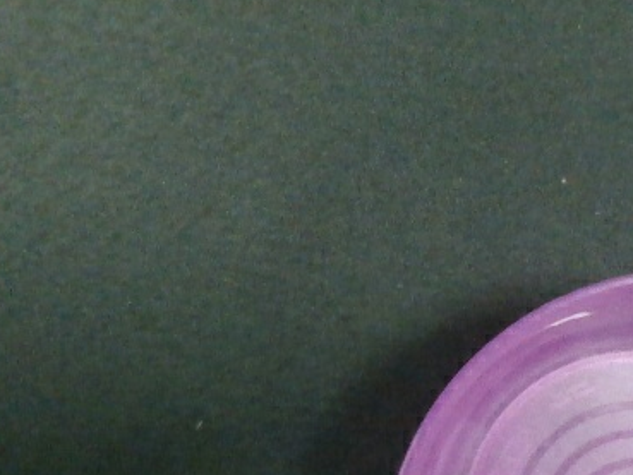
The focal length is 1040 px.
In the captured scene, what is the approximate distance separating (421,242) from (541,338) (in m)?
0.04

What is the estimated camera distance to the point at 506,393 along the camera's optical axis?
0.770 feet

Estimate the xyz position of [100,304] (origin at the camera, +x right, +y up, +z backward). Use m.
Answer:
(-0.051, -0.016, -0.250)

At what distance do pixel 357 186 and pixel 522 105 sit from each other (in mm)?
43

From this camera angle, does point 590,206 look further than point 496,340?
Yes

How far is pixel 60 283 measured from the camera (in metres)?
0.25

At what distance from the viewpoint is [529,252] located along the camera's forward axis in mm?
242

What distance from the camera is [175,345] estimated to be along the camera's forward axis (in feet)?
0.81

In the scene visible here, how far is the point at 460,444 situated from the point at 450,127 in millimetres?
74

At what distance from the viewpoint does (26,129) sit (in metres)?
0.25

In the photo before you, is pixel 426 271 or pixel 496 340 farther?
pixel 426 271

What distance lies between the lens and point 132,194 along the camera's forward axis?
0.822 ft

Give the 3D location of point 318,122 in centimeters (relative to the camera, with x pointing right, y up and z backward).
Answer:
(0.0, 2.7, -24.8)

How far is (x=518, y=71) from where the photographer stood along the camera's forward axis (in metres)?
0.24

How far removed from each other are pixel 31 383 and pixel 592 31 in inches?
6.11

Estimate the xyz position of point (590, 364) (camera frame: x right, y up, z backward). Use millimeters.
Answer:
(63, -29, -237)

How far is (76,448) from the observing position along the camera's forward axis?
0.25 m

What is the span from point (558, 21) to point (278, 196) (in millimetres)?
77

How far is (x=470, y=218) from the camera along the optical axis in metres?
0.24

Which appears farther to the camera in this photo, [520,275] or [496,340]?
[520,275]

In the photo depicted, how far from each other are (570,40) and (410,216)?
0.06m
